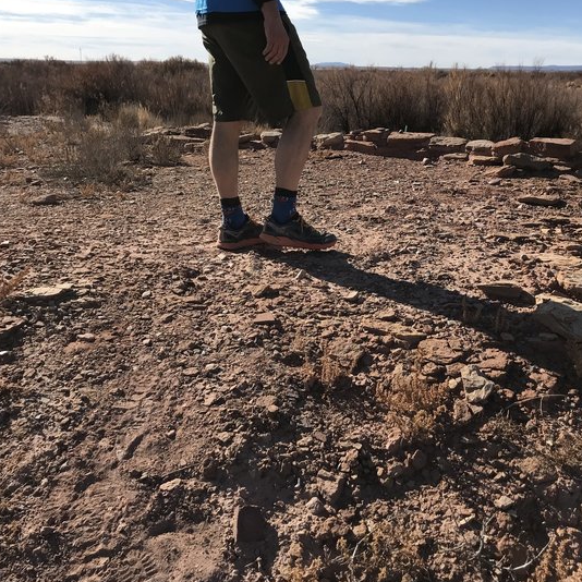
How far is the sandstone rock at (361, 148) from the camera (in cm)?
596.9
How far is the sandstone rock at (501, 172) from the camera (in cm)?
469.9
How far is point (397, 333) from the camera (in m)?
2.318
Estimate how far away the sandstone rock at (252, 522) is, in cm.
165.9
